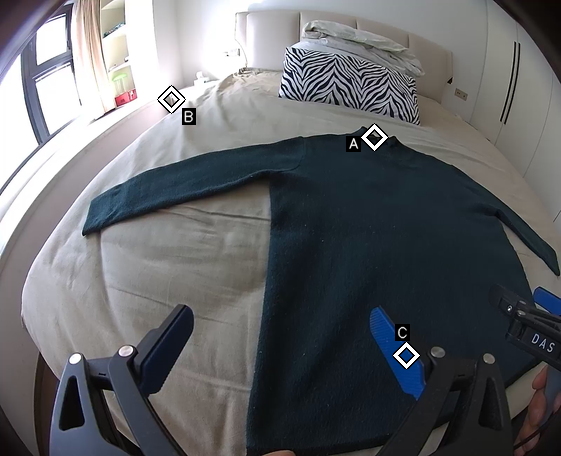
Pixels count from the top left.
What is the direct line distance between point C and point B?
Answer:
Approx. 211.4 centimeters
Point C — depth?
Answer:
Approx. 6.4 centimeters
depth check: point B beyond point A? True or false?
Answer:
True
